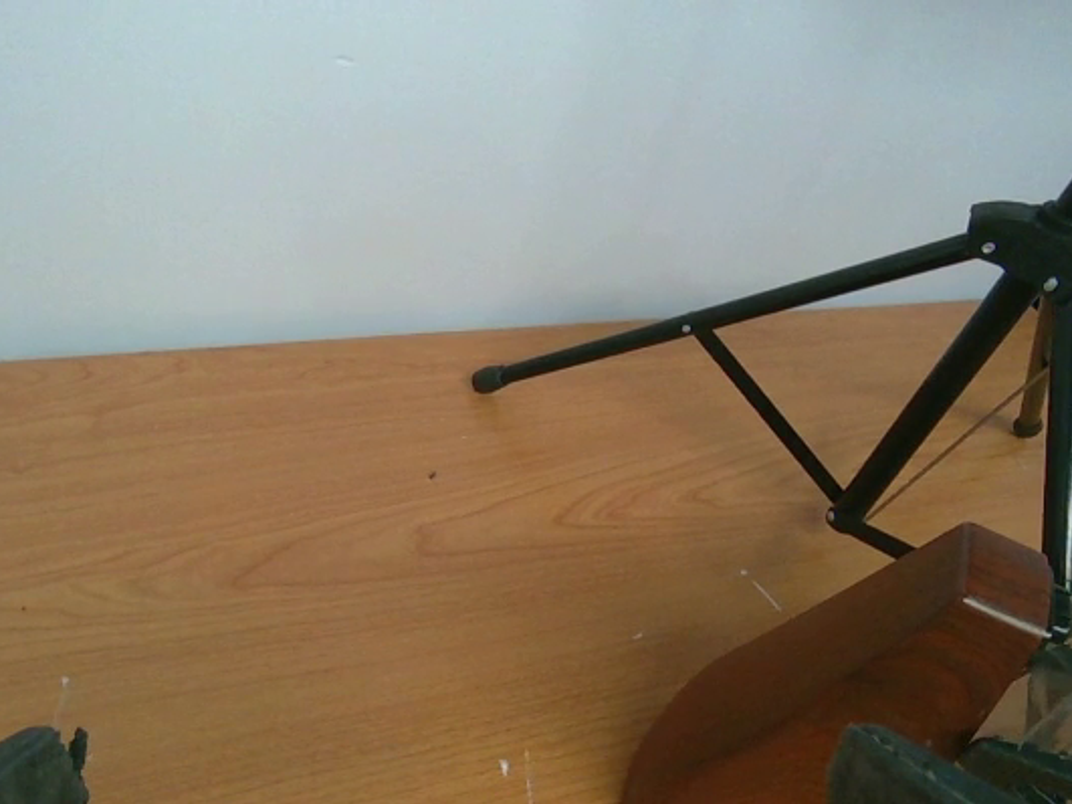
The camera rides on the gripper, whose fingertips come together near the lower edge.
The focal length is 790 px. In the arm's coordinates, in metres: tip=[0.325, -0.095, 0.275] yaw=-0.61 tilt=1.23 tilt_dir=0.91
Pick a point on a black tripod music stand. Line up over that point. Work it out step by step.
Black tripod music stand: at (1040, 243)
Spot straight below the gripper: below the picture
Gap right in the picture: about 0.269 m
Gap up in the picture: about 0.281 m
Picture right, in the arm's axes = (cos(yaw), sin(yaw)) = (cos(-0.61), sin(-0.61)) = (0.820, -0.573)
Picture up, in the arm's axes = (-sin(yaw), cos(yaw)) = (0.573, 0.820)
Move = gap right * picture right + gap up * picture up = 0.269 * (0.820, -0.573) + 0.281 * (0.573, 0.820) = (0.382, 0.076) m
Target = tip + move = (0.325, -0.095) + (0.382, 0.076) = (0.707, -0.019) m
Distance to move = sqrt(0.382^2 + 0.076^2) = 0.389 m
Lined up already (within 0.02 m)? 0.389 >= 0.02, so no
